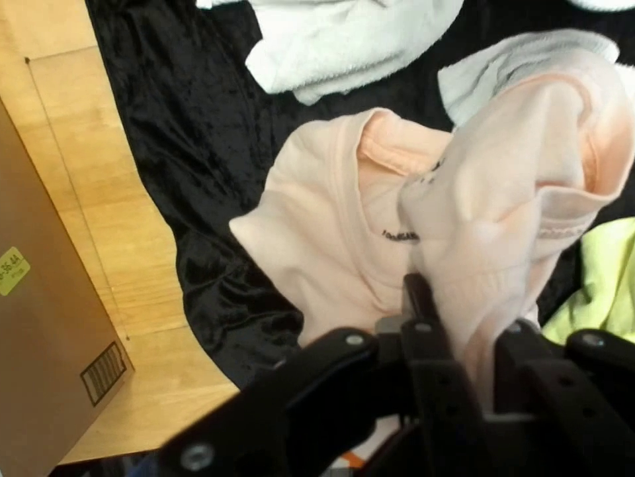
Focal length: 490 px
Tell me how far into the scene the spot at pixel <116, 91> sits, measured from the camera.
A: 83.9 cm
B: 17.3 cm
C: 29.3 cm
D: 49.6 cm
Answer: D: 49.6 cm
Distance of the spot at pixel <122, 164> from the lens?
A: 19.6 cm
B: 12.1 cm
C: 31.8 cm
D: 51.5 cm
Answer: D: 51.5 cm
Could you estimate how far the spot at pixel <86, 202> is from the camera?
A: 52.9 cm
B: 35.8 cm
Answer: A: 52.9 cm
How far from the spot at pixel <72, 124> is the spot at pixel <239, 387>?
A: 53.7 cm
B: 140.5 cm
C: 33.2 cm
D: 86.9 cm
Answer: C: 33.2 cm
